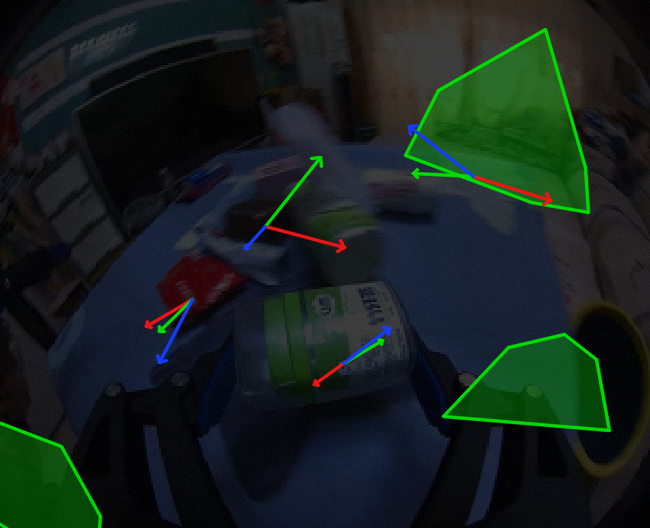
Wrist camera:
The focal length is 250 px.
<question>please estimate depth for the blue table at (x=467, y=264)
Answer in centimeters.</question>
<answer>The distance between the lens and the blue table at (x=467, y=264) is 20.6 centimetres.</answer>
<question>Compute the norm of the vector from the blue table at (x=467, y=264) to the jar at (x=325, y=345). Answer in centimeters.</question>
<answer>In the real scene, the blue table at (x=467, y=264) and the jar at (x=325, y=345) are separated by 18.2 centimetres, point to point.</answer>
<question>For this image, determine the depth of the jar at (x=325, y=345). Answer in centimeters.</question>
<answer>From the look of it, the jar at (x=325, y=345) is 8.7 centimetres from the camera.</answer>
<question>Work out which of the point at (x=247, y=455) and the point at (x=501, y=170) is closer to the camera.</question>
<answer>Looking at the point at (x=247, y=455) and the point at (x=501, y=170), the camera sits closer to the point at (x=247, y=455).</answer>
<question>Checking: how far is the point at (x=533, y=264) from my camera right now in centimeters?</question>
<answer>Measured from the camera, the point at (x=533, y=264) is 18.8 centimetres away.</answer>
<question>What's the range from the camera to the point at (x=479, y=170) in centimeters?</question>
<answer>Seen from the camera, the point at (x=479, y=170) lies at a depth of 30.1 centimetres.</answer>
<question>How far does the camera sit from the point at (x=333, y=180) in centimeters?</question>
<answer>The camera is separated from the point at (x=333, y=180) by 20.5 centimetres.</answer>
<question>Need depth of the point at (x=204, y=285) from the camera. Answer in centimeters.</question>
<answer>The point at (x=204, y=285) has a depth from the camera of 22.2 centimetres.</answer>
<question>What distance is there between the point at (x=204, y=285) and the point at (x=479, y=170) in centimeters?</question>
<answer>The distance from the point at (x=204, y=285) to the point at (x=479, y=170) is 39.4 centimetres.</answer>
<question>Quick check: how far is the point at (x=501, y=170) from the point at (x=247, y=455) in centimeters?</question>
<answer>Going straight from the point at (x=501, y=170) to the point at (x=247, y=455) covers 45.2 centimetres.</answer>
